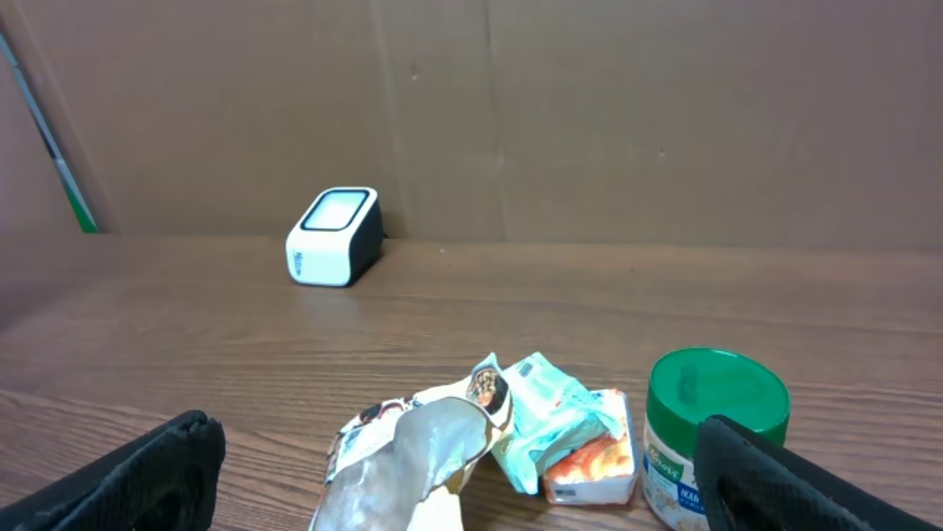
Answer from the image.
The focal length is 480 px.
(1) how far ahead of the gripper tips is the green packet at pixel (562,419) along its axis
Give it in millimetres.
Solution: ~142 millimetres
(2) Is the green packet at pixel (562,419) on the gripper's right or left side?
Solution: right
